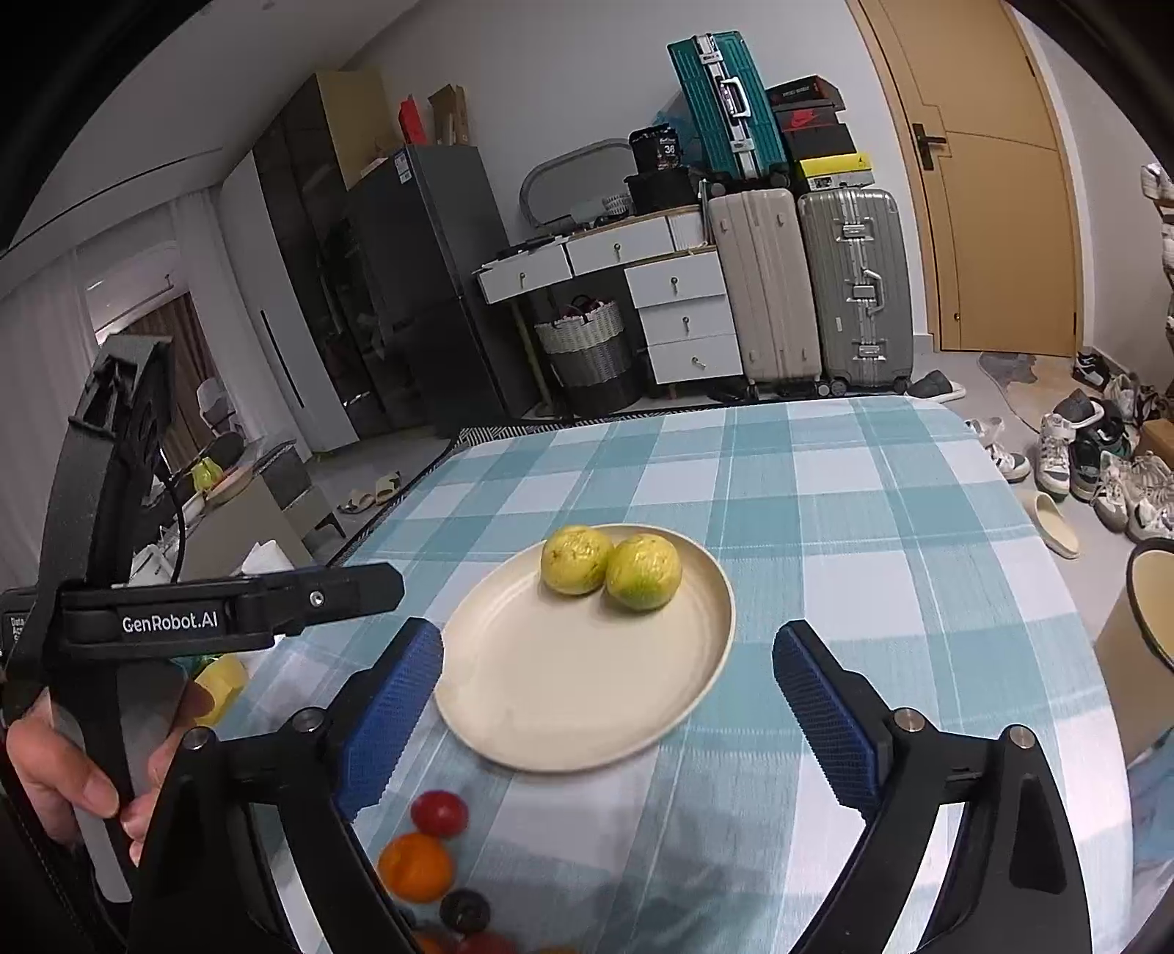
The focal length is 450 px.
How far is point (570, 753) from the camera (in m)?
0.220
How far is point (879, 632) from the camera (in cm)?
22.5
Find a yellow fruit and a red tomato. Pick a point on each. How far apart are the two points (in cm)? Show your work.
Yellow fruit: at (577, 555), depth ≈ 30.3 cm
Red tomato: at (438, 813), depth ≈ 18.0 cm
Offset in the image plane ≈ 14.1 cm
Depth offset = 30.3 - 18.0 = 12.3 cm
Straight-line distance = √(offset in the image plane² + depth offset²) = √(14.1² + 12.3²) = 18.7 cm
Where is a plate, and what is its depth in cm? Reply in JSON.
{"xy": [548, 680], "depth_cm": 26.9}
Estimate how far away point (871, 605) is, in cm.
24.3
